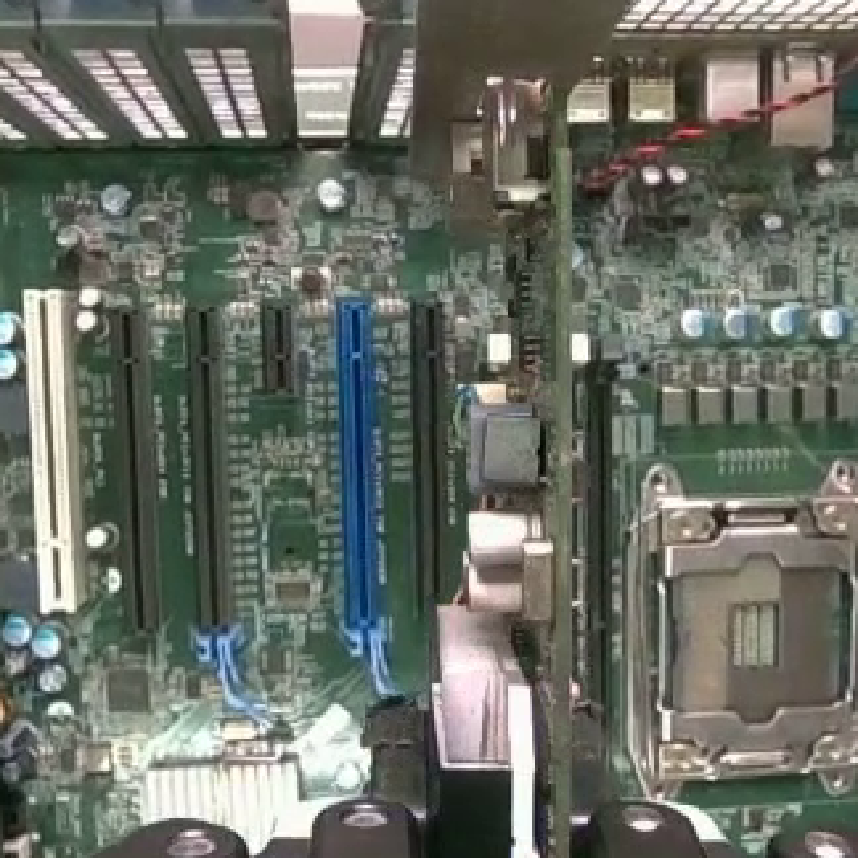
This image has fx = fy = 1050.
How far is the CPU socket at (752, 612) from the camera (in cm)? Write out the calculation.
Physical span ≈ 8.3 cm
Opposite edges: (752, 499), (752, 777)
Span in the image = 777 - 499 = 278 px
Distance from the camera = focal length · physical span / span in the image = 1050 · 8.3 / 278 = 31.3 cm
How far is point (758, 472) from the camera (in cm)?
30.5
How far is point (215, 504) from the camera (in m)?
0.29
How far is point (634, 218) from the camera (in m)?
0.30
